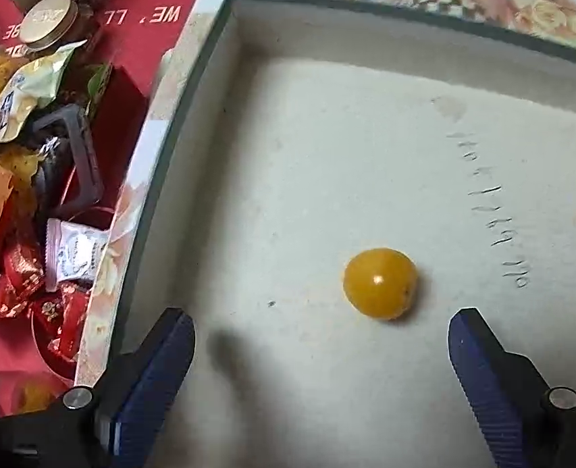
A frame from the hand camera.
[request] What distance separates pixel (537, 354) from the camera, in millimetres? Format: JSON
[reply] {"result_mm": 124}
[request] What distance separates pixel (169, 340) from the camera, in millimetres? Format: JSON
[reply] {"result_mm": 101}
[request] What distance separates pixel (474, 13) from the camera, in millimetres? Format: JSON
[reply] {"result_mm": 169}
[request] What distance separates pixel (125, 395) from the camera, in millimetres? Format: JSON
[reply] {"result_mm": 78}
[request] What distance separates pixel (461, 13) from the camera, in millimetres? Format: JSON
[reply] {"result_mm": 169}
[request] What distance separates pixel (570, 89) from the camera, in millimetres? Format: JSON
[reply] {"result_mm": 139}
